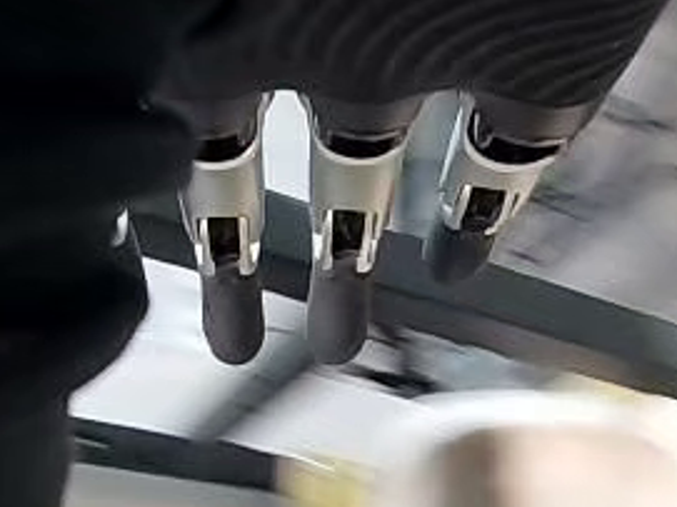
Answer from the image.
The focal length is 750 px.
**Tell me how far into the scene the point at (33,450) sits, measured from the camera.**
5.5 cm

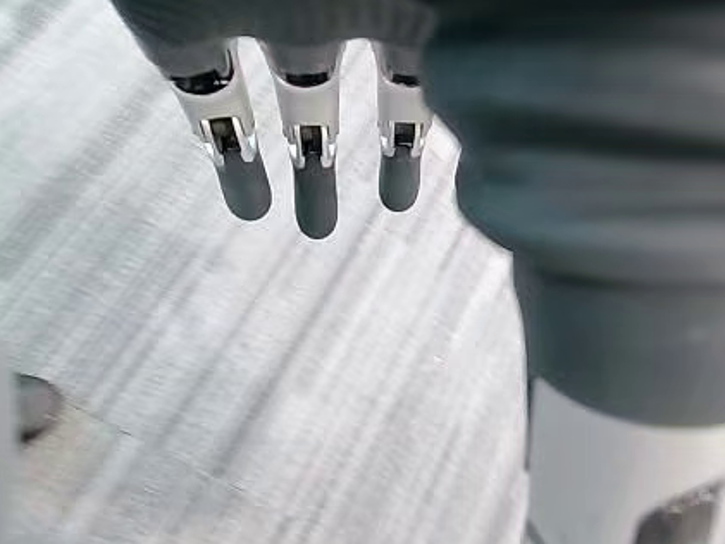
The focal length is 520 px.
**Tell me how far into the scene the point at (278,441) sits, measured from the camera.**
56.1 cm

